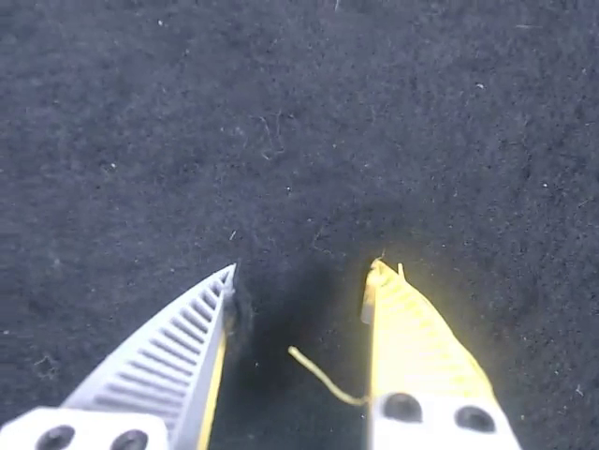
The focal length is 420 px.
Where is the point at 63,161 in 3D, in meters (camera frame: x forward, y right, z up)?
(0.116, -0.061, 0.016)

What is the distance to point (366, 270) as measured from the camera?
0.14 meters

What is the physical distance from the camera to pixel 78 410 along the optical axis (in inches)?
3.03

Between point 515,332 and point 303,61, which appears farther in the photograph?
point 515,332

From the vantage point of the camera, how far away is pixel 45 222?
11.8cm

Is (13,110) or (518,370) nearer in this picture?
(13,110)

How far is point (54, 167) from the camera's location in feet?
0.38

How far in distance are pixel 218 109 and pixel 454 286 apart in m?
0.09

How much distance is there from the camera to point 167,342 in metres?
0.10

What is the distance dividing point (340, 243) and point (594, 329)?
3.97 inches

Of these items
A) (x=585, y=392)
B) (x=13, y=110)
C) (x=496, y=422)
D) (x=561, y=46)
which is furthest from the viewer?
(x=585, y=392)

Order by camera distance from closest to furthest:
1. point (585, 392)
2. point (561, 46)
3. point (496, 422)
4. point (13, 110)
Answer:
point (496, 422) → point (13, 110) → point (561, 46) → point (585, 392)

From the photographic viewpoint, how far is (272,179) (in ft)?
0.41

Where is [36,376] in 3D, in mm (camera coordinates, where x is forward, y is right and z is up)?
(124, -73, -45)

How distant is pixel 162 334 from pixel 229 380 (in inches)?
1.78

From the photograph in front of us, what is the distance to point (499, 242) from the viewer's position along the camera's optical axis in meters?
0.14

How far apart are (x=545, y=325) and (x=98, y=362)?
14.7 cm

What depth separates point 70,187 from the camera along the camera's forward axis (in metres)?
0.12

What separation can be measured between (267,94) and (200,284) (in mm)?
56

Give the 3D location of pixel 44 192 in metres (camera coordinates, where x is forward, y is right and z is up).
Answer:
(0.117, -0.066, 0.007)

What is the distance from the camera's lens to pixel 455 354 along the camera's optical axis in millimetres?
91

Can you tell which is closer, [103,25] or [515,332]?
[103,25]
